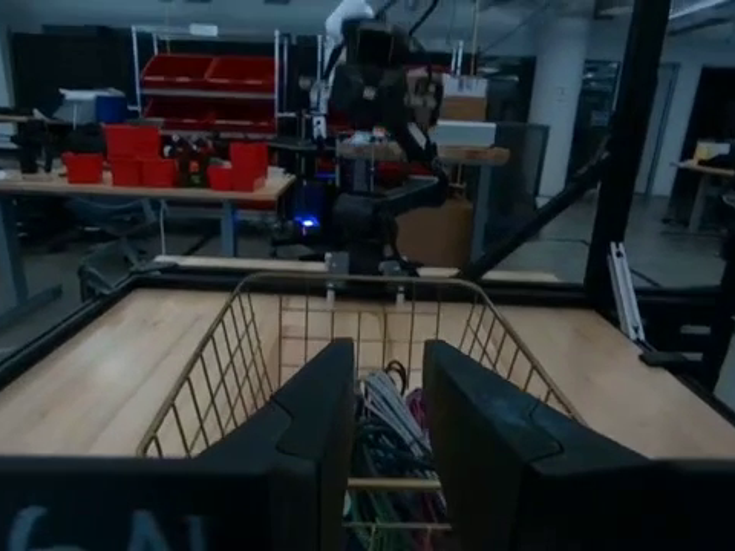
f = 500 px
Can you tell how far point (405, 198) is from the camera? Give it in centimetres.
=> 85.6 centimetres.
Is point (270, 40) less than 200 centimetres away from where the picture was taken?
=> No.
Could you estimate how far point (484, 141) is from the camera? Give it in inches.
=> 95.5 inches.
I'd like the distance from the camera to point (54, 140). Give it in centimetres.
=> 261.6 centimetres.
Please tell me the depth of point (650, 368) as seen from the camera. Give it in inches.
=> 24.1 inches.
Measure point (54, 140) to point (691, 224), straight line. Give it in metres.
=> 5.723 metres.
